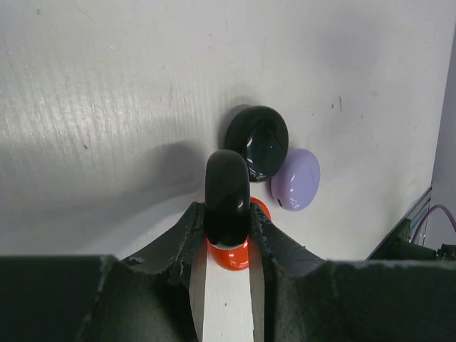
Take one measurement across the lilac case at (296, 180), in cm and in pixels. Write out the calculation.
Physical size ≈ 4.7 cm
Edge pixels: (281, 206), (313, 154)
Size in pixels = √((313 - 281)² + (206 - 154)²) = 61 px
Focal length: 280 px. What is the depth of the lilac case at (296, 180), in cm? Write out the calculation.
Distance = focal length · physical size / size in pixels = 280 · 4.7 / 61 = 21.6 cm
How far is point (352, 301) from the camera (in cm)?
3.1
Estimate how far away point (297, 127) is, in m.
0.225
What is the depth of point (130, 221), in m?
0.138
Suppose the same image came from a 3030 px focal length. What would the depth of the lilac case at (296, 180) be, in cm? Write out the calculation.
Distance = focal length · physical size / size in pixels = 3030 · 4.7 / 61 = 233.5 cm
